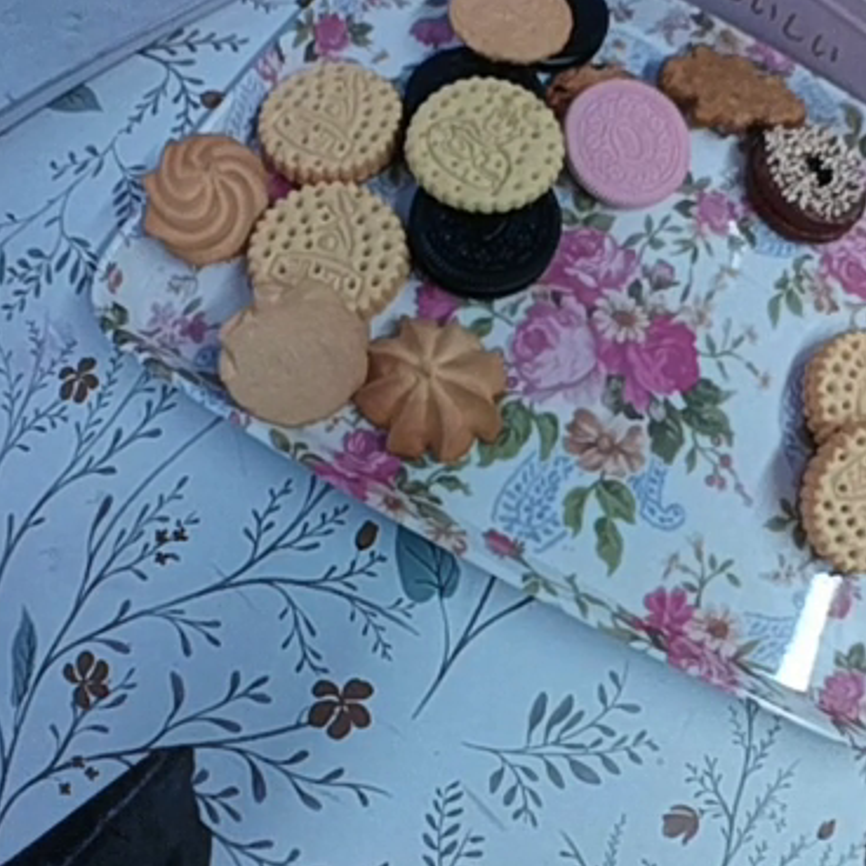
Along the tool's pointing axis, how far past the tip is the floral tray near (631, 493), in mm?

136

Distance of the flower-shaped cookie near (434, 387) from the lens, in mm?

219

How far does the flower-shaped cookie near (434, 387) sit to either side of the jaws, in mm? Use signs: + is left.

29

Does the end effector have to travel left to line up with the floral tray? (yes/no)

no

